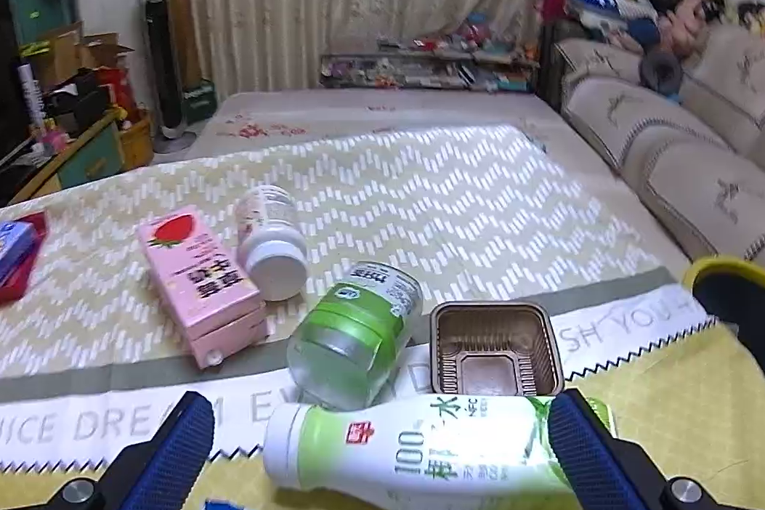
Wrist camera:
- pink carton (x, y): (201,279)
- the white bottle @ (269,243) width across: 4.2cm.
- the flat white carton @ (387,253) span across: Not in view.
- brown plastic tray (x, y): (495,347)
